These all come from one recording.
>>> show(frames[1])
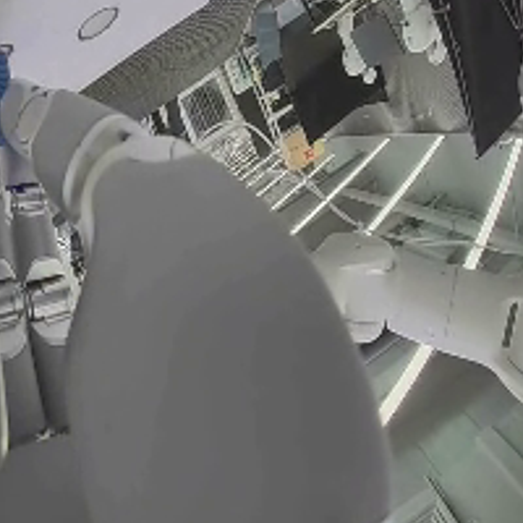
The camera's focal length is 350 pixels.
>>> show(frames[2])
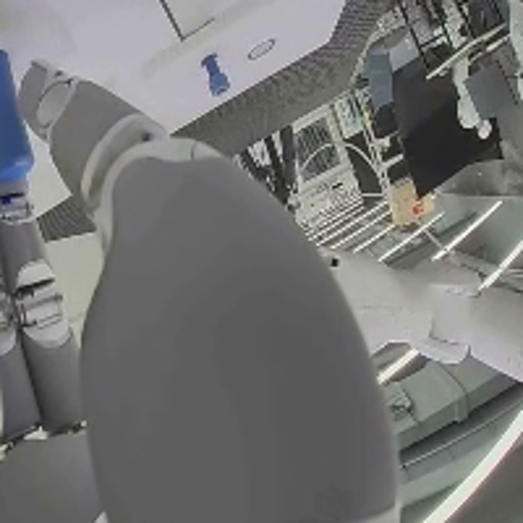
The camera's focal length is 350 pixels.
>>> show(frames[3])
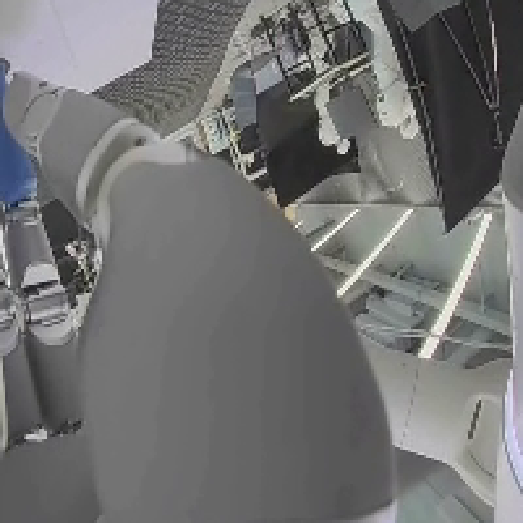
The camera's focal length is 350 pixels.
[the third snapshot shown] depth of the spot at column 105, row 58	17.1 centimeters.
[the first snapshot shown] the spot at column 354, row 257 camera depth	49.1 centimeters.
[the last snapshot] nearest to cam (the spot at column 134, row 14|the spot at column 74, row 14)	The spot at column 74, row 14.
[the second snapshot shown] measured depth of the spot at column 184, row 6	15.1 centimeters.
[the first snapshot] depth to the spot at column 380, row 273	48.9 centimeters.
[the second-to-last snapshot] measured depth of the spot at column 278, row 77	37.6 centimeters.
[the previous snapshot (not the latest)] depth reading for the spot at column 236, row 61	25.6 centimeters.
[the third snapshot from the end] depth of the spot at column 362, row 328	50.2 centimeters.
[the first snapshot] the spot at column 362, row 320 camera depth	49.6 centimeters.
